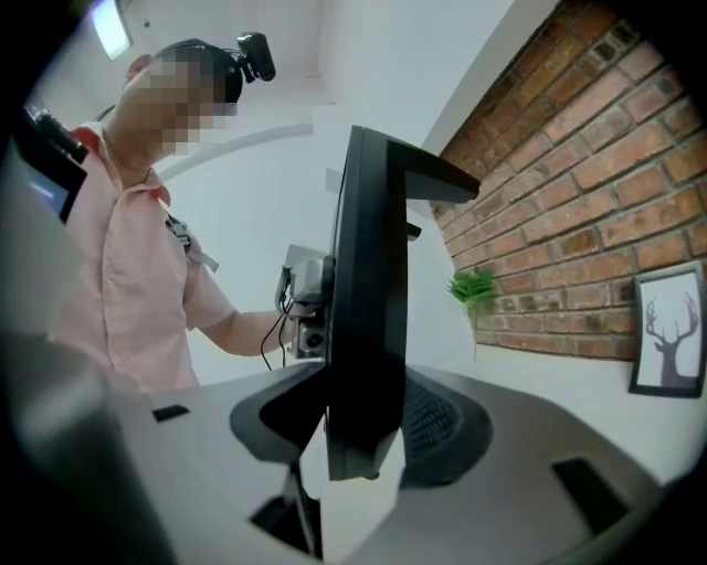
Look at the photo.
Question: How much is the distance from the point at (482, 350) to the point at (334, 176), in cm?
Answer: 92.4 cm

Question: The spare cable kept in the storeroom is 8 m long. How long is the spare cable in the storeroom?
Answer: 8 m

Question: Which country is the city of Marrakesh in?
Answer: Morocco

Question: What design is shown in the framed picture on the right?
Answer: It shows the dark silhouette of an antlered deer on a white background.

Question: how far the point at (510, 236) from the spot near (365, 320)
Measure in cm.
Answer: 50.6 cm

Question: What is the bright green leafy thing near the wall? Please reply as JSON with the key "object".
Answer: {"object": "plant"}

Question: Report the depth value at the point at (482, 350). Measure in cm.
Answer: 50.7 cm

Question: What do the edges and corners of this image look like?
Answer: The corners fade to black, and the view is curved like a fisheye lens.

